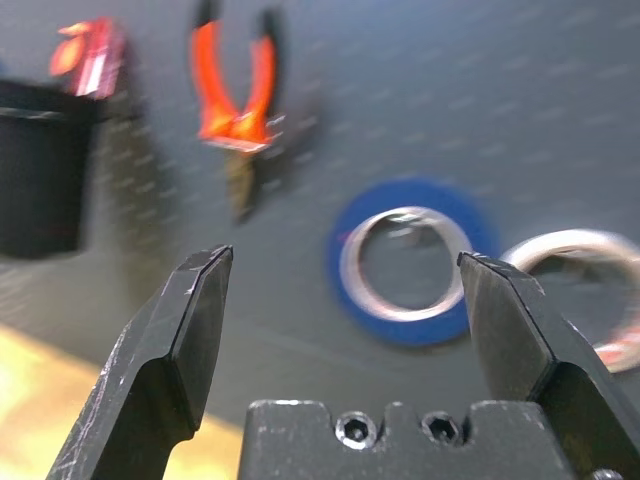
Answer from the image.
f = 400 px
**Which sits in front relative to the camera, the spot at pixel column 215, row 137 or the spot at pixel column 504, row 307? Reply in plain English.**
Of the spot at pixel column 215, row 137 and the spot at pixel column 504, row 307, the shallower in depth is the spot at pixel column 504, row 307.

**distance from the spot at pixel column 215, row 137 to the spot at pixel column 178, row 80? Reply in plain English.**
distance from the spot at pixel column 215, row 137 to the spot at pixel column 178, row 80 is roughly 8 centimeters

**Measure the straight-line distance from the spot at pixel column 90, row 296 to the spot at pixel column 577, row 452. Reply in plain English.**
Measured in 3D, the distance from the spot at pixel column 90, row 296 to the spot at pixel column 577, row 452 is 46 centimeters.

